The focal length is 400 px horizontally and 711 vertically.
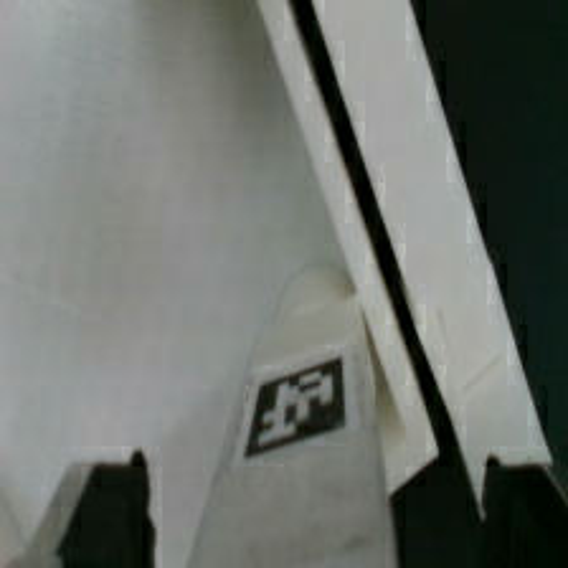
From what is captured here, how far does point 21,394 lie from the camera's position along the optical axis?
0.523ft

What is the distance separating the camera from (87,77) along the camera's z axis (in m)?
0.139

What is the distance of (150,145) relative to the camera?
14.0cm

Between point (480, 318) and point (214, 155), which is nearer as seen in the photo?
point (480, 318)

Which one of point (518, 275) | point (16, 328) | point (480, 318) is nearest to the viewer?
point (480, 318)

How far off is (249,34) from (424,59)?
0.056 m

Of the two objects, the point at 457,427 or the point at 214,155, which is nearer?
the point at 457,427

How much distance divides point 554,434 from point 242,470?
12.2 cm

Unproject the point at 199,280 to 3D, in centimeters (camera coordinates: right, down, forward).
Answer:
(-3.2, 0.0, 14.5)

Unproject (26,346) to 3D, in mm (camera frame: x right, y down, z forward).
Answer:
(-102, 15, 156)

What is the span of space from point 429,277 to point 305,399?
1.85 inches

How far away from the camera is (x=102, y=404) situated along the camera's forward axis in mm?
157

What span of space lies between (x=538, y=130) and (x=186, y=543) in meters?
0.153

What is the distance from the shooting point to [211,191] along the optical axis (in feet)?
0.459

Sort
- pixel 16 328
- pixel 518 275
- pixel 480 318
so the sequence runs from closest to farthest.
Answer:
pixel 480 318 → pixel 518 275 → pixel 16 328

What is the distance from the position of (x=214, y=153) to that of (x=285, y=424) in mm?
75

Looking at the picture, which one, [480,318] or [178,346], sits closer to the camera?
[480,318]

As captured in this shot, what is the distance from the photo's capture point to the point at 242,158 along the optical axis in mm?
137

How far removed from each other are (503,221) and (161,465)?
0.440 feet

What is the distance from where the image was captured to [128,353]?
0.502ft

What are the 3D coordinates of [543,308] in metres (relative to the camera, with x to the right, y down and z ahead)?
(0.086, 0.005, 0.135)

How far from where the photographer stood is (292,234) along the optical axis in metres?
0.139

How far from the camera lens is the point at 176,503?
161mm
